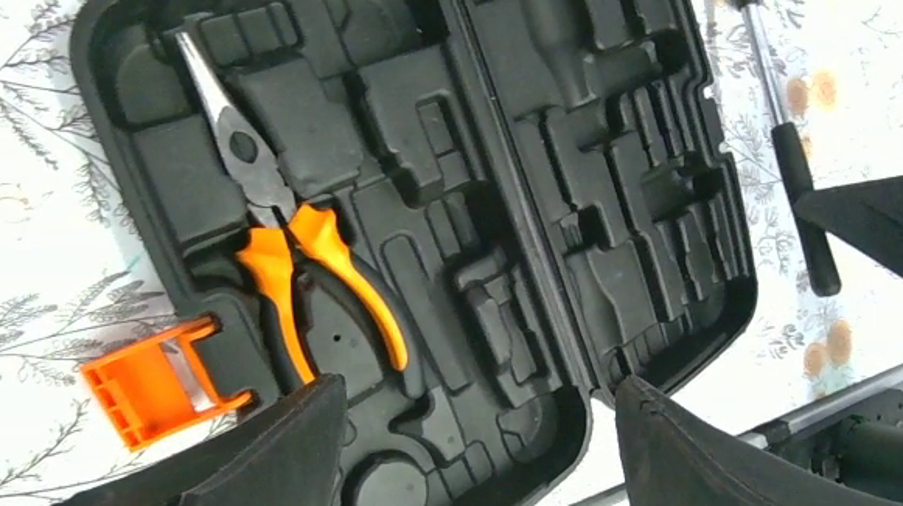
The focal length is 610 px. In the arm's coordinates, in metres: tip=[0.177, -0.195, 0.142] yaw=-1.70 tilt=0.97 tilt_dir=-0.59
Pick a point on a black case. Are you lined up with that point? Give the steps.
Black case: pixel (505, 124)
Where the gripper would land if lowered straight down: (329, 348)
Gap right in the picture ≈ 0.076 m
Gap up in the picture ≈ 0.097 m
Picture right, in the arm's axes = (cos(yaw), sin(yaw)) = (cos(-1.70), sin(-1.70)) = (-0.129, -0.992)
Picture up, in the arm's axes = (-sin(yaw), cos(yaw)) = (0.992, -0.129)
Move = gap right · picture right + gap up · picture up = 0.076 · (-0.129, -0.992) + 0.097 · (0.992, -0.129) = (0.086, -0.088) m
Target = tip + move = (0.177, -0.195) + (0.086, -0.088) = (0.263, -0.283) m
Length of the move = √(0.086² + (-0.088)²) = 0.123 m
Lined up (within 0.02 m)? 0.123 ≥ 0.02, so no
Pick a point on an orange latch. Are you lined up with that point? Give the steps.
Orange latch: pixel (145, 393)
Where the gripper would land if lowered straight down: (329, 348)
Gap right in the picture ≈ -0.065 m
Gap up in the picture ≈ -0.014 m
Picture right, in the arm's axes = (cos(yaw), sin(yaw)) = (cos(-1.70), sin(-1.70)) = (-0.129, -0.992)
Picture up, in the arm's axes = (-sin(yaw), cos(yaw)) = (0.992, -0.129)
Move = gap right · picture right + gap up · picture up = -0.065 · (-0.129, -0.992) + (-0.014) · (0.992, -0.129) = (-0.006, 0.066) m
Target = tip + move = (0.177, -0.195) + (-0.006, 0.066) = (0.171, -0.129) m
Length of the move = √((-0.006)² + 0.066²) = 0.066 m
Lined up (within 0.02 m)? 0.066 ≥ 0.02, so no
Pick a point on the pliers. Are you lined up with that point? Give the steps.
Pliers: pixel (249, 157)
Where the gripper would land if lowered straight down: (329, 348)
Gap right in the picture ≈ -0.030 m
Gap up in the picture ≈ 0.073 m
Picture right, in the arm's axes = (cos(yaw), sin(yaw)) = (cos(-1.70), sin(-1.70)) = (-0.129, -0.992)
Picture up, in the arm's axes = (-sin(yaw), cos(yaw)) = (0.992, -0.129)
Move = gap right · picture right + gap up · picture up = -0.030 · (-0.129, -0.992) + 0.073 · (0.992, -0.129) = (0.076, 0.020) m
Target = tip + move = (0.177, -0.195) + (0.076, 0.020) = (0.253, -0.175) m
Length of the move = √(0.076² + 0.020²) = 0.079 m
Lined up (within 0.02 m)? 0.079 ≥ 0.02, so no
